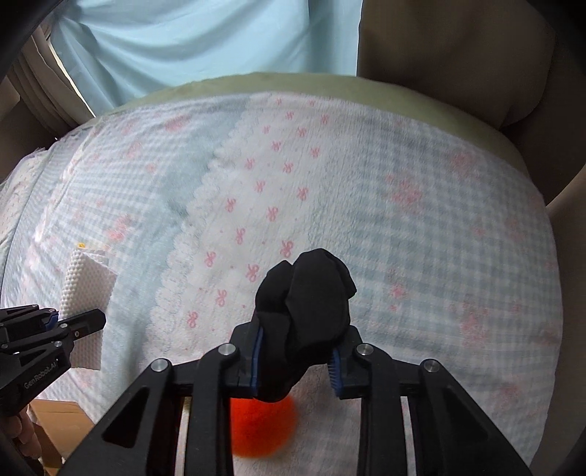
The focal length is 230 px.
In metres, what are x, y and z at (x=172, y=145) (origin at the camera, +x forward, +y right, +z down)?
(0.279, -0.184, -0.159)

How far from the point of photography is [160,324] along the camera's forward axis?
0.190m

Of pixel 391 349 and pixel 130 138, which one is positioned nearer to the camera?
pixel 391 349

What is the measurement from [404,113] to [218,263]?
0.323 m

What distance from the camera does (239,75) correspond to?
349mm

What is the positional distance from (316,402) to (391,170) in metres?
0.243

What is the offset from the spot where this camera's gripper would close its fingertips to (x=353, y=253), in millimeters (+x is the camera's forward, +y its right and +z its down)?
(68, 53, -34)

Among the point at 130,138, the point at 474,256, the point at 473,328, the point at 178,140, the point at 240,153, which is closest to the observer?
the point at 473,328

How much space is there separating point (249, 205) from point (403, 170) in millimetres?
177

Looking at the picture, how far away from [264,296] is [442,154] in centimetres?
28.4

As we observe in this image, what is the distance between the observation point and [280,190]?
227mm

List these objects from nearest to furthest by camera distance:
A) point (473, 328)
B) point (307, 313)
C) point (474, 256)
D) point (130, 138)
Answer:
point (307, 313)
point (473, 328)
point (474, 256)
point (130, 138)

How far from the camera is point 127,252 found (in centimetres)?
22.5

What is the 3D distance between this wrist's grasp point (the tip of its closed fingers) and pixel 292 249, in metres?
0.084

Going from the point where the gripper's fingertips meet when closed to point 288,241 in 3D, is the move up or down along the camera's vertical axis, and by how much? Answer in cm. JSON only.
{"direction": "up", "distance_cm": 4.5}

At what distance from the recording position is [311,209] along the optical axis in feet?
0.709

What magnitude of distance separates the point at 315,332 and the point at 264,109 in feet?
1.020

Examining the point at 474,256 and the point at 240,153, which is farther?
the point at 240,153

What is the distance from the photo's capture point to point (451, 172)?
0.713ft

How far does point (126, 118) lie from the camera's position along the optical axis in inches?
13.62

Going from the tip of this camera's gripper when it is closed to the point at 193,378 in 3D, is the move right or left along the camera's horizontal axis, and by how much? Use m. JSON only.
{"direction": "left", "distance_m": 0.036}

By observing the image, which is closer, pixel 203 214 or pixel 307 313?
pixel 307 313

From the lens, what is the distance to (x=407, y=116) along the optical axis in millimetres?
254

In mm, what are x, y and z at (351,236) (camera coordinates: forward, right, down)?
(203, 53, -13)

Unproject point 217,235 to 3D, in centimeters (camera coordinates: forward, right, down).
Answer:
(21.8, -7.6, -1.6)

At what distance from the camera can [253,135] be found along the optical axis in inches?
10.33
